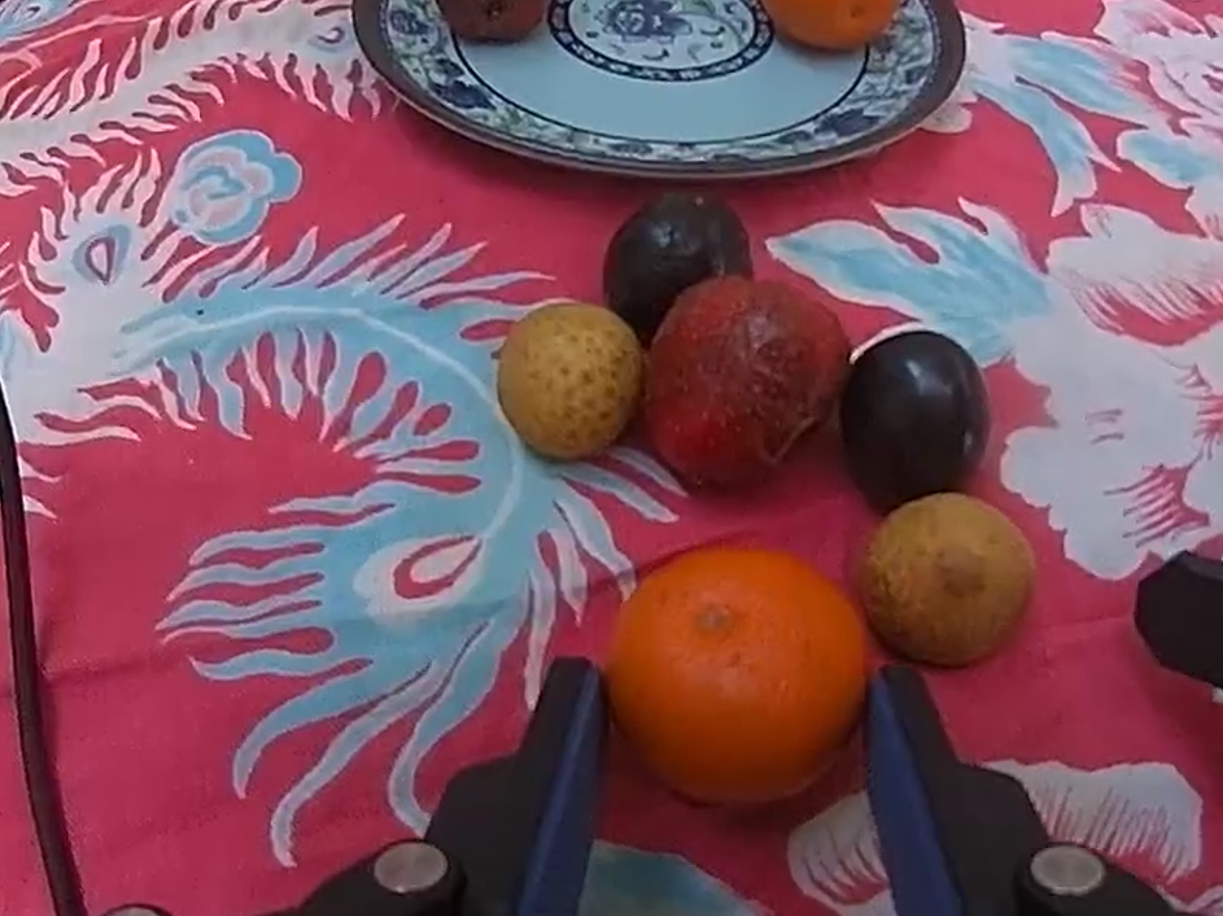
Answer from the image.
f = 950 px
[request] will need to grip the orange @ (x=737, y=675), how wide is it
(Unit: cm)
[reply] about 3.2 cm
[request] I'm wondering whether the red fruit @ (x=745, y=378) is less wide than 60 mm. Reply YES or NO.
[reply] YES
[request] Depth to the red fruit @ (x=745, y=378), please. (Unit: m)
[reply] about 0.134 m
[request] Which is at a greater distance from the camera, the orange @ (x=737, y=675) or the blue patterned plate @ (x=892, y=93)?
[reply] the blue patterned plate
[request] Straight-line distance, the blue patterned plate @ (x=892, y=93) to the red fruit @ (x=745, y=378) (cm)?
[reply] about 10.8 cm
